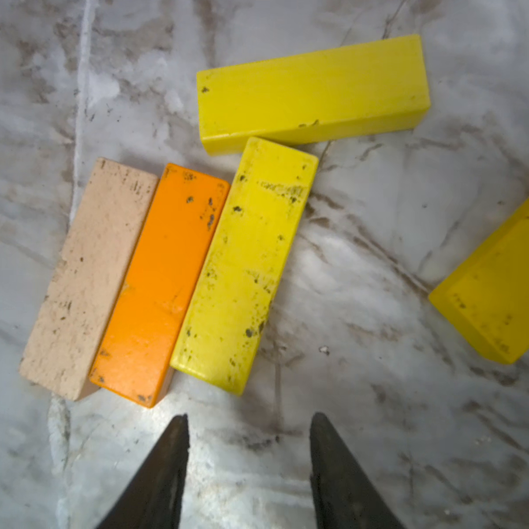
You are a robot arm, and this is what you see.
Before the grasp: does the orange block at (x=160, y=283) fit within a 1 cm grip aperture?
Nope.
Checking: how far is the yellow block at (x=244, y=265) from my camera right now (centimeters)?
11.5 cm.
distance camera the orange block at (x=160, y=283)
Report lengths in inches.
4.7 in.
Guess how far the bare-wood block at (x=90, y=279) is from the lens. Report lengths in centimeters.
12.2 cm.
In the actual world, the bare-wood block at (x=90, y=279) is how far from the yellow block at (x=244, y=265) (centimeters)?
6.5 cm.
